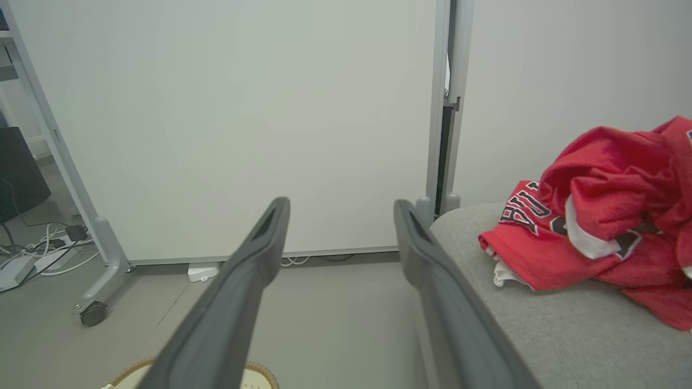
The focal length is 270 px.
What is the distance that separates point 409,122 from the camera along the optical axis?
652 millimetres

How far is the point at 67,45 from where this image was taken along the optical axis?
1.868 ft

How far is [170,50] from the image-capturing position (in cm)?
58.1

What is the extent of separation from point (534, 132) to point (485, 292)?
0.558m

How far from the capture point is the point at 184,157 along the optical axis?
686 millimetres

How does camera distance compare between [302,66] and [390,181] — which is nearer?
[302,66]

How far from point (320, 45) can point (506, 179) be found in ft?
1.959

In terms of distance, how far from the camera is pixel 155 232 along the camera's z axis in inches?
30.82

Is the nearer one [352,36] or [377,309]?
[352,36]

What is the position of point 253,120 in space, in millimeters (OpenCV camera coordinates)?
(-222, -178, 648)

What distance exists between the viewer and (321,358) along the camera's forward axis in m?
0.586

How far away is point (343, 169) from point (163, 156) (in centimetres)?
47.4

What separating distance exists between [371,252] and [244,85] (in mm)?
582

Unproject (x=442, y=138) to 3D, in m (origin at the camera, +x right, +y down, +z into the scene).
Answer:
(0.253, -0.141, 0.679)

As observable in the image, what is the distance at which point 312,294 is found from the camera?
76.0 centimetres

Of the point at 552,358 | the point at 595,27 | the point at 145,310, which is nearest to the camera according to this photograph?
the point at 552,358

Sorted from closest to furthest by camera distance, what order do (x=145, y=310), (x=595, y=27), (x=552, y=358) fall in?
(x=552, y=358), (x=595, y=27), (x=145, y=310)

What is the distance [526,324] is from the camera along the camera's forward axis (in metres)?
0.249

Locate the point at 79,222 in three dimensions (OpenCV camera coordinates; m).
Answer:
(-1.305, 0.150, 1.248)

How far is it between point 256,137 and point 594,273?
662mm

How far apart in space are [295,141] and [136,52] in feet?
1.338

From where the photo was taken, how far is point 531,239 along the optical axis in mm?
287
